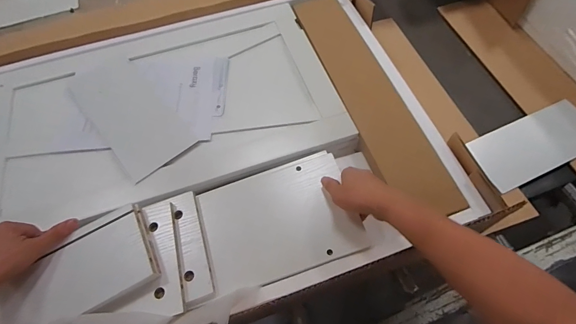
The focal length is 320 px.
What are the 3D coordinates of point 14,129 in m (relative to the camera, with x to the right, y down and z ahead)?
(-0.515, -0.061, 0.613)

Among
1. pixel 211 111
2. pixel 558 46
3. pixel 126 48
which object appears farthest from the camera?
pixel 558 46

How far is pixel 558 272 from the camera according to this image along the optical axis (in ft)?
4.334

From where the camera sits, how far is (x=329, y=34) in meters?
0.706

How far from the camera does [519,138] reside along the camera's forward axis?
763mm

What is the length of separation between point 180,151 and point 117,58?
28.6 centimetres

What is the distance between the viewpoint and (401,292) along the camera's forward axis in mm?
568

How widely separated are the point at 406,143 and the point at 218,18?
1.632 feet

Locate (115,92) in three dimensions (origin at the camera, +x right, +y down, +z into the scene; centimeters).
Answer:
(-33.7, -13.6, 63.5)

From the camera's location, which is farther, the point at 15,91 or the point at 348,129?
the point at 15,91

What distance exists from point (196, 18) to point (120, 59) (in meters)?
0.184

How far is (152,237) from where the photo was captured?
0.476 meters

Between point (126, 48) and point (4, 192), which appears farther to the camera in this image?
point (126, 48)

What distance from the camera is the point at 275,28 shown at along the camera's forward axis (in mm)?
712

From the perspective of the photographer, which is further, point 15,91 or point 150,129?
point 15,91

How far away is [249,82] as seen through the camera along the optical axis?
64.9cm

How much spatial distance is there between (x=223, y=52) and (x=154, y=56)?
0.493 feet

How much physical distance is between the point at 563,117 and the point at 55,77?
109.2cm

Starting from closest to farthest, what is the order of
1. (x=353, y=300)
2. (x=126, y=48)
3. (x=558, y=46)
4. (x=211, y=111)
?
(x=353, y=300) < (x=211, y=111) < (x=126, y=48) < (x=558, y=46)

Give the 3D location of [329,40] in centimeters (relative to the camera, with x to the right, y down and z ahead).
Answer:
(9.0, -26.5, 70.3)

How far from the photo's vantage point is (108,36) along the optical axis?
0.717 m

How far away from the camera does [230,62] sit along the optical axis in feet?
2.185

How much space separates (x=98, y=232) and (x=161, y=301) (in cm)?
13.7
